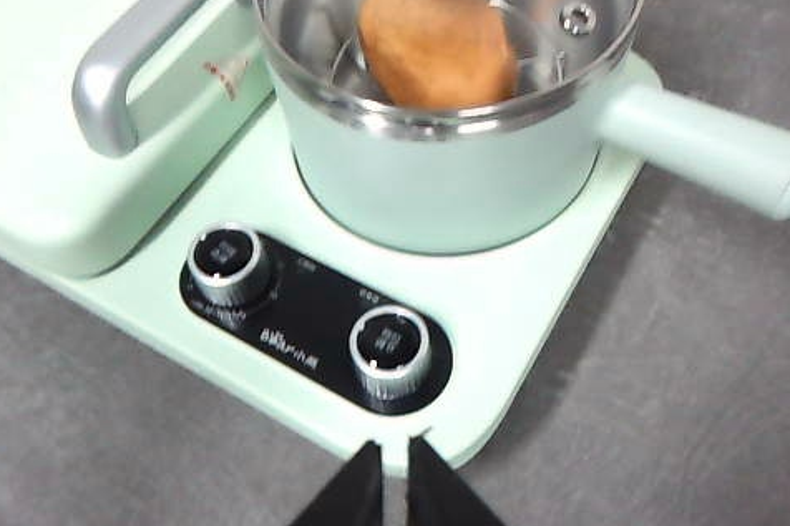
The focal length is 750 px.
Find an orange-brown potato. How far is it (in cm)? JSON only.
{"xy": [438, 53], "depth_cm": 30.0}
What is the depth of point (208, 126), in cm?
36.4
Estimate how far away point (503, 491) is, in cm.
34.6
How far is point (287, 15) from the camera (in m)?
0.321
